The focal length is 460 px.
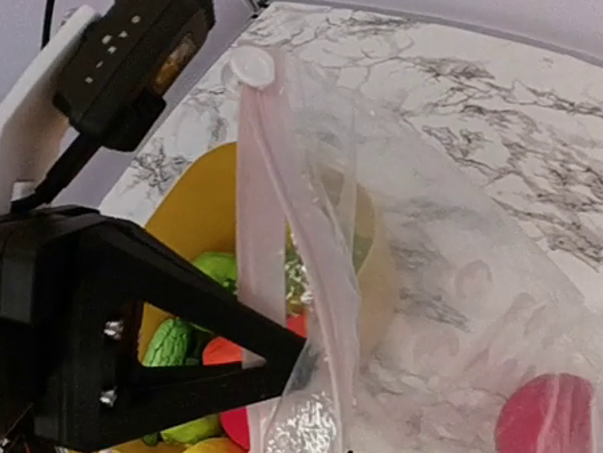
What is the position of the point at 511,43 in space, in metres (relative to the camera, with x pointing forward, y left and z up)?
(0.466, -0.240, 0.215)

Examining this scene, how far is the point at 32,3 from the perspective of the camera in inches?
20.99

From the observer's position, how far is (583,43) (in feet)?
1.371

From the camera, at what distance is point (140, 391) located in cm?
13.4

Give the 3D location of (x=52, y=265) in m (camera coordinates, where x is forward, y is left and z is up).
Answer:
(0.099, 0.059, -0.009)

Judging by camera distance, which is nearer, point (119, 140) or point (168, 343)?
point (119, 140)

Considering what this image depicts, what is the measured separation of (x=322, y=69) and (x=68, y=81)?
0.500 meters

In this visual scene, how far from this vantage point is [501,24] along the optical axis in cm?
48.8

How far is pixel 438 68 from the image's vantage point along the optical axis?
49.5cm

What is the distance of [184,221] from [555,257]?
333 mm

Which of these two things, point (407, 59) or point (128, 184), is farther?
point (128, 184)

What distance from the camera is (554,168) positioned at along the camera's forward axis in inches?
14.82

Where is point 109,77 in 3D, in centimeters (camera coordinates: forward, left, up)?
(11.1, 5.1, 4.0)

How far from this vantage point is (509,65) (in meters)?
0.453

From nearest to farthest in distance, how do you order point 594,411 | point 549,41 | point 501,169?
1. point 594,411
2. point 501,169
3. point 549,41

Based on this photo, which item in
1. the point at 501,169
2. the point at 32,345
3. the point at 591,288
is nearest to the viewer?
the point at 32,345

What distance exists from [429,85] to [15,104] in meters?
0.456

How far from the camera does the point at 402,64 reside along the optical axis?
0.521m

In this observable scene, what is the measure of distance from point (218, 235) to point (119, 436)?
13.47 inches

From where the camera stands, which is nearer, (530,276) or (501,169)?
(530,276)

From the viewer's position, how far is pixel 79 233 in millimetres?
111

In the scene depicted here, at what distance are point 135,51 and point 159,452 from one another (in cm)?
39.3

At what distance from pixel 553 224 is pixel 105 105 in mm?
362
